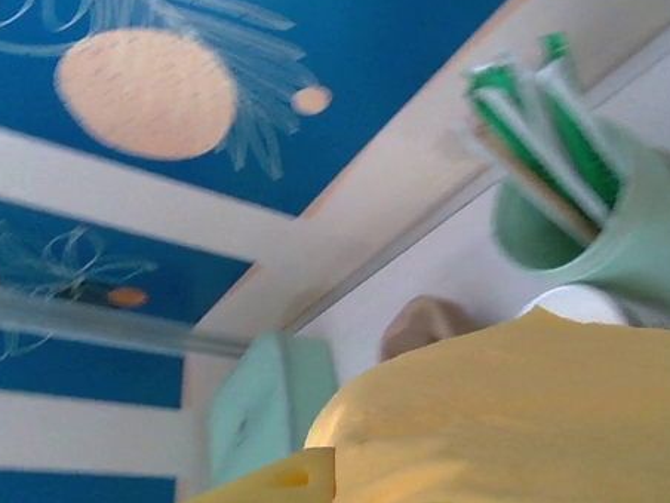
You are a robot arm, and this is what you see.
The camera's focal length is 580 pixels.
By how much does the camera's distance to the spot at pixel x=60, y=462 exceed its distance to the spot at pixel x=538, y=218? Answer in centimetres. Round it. 42
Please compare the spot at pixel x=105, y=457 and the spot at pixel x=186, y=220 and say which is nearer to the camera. spot at pixel x=186, y=220
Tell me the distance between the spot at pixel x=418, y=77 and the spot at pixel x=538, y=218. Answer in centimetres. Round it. 22
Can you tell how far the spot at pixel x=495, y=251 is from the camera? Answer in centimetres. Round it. 62
